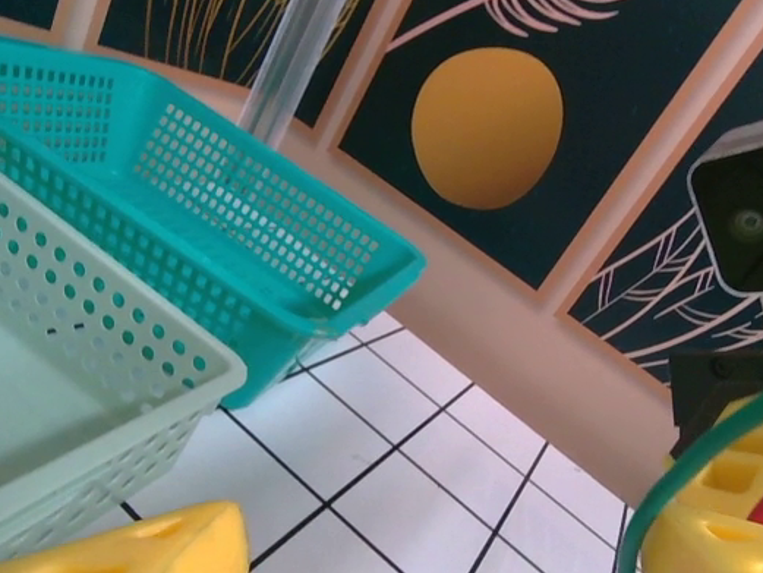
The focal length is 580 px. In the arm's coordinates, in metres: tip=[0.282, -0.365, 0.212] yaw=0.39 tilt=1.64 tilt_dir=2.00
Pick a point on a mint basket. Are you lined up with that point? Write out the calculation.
Mint basket: at (59, 403)
Going straight down, the gripper lands: below the picture
Gap right in the picture ≈ -0.135 m
Gap up in the picture ≈ 0.203 m
Picture right, in the arm's axes = (cos(yaw), sin(yaw)) = (cos(0.39), sin(0.39)) = (0.925, 0.380)
Picture up, in the arm's axes = (-sin(yaw), cos(yaw)) = (-0.380, 0.925)
Move = gap right × picture right + gap up × picture up = -0.135 × (0.925, 0.380) + 0.203 × (-0.380, 0.925) = (-0.202, 0.136) m
Target = tip + move = (0.282, -0.365) + (-0.202, 0.136) = (0.080, -0.229) m
Distance to move = √((-0.202)² + 0.136²) = 0.244 m
Lined up (within 0.02 m)? 0.244 ≥ 0.02, so no
